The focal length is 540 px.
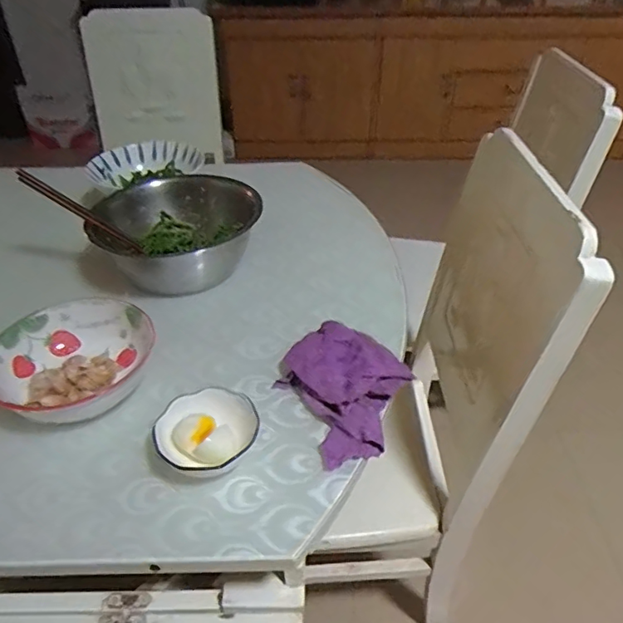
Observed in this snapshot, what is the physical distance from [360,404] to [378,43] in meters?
2.539

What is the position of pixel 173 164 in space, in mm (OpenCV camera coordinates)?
(-261, -278, 1009)

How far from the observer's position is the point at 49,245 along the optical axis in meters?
0.911

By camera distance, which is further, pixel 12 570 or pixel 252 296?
pixel 252 296

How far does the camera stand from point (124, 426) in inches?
23.01

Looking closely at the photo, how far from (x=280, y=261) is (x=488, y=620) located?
0.998 m

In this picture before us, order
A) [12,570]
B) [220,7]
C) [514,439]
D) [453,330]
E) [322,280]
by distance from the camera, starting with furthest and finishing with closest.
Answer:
1. [220,7]
2. [453,330]
3. [322,280]
4. [514,439]
5. [12,570]

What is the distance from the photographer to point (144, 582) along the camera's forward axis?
0.558m

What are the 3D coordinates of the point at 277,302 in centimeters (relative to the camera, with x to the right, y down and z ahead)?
(-4.8, -1.2, 74.9)

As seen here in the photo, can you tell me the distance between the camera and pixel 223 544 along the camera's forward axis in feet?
1.551

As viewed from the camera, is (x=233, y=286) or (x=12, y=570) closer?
(x=12, y=570)

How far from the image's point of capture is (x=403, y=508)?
3.033 ft

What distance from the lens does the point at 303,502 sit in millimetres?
507

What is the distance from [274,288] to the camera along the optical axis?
30.45 inches

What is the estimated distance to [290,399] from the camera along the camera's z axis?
0.608m

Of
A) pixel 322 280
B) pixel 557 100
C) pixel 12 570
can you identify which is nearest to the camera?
pixel 12 570

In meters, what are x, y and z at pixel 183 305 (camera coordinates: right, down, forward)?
(-0.181, -0.009, 0.761)

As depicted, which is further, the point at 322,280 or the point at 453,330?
the point at 453,330

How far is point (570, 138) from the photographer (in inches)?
38.94

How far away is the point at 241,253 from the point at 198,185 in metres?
0.158

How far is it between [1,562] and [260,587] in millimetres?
241

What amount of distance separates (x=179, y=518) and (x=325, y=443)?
159 mm

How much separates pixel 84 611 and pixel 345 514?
1.495 ft
